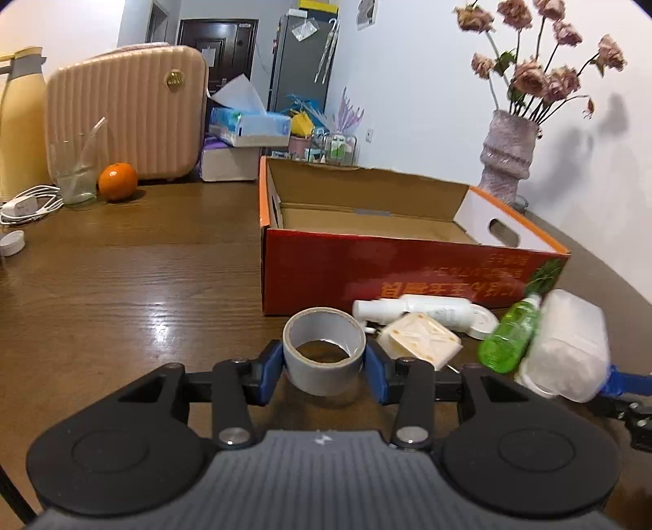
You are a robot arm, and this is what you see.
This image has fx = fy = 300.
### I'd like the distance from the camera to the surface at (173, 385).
0.079 metres.

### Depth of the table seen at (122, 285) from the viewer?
0.221 metres.

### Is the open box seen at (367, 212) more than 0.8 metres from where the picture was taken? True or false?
False.

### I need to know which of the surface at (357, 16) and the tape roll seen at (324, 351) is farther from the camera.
The surface at (357, 16).

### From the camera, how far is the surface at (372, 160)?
1.829 metres.

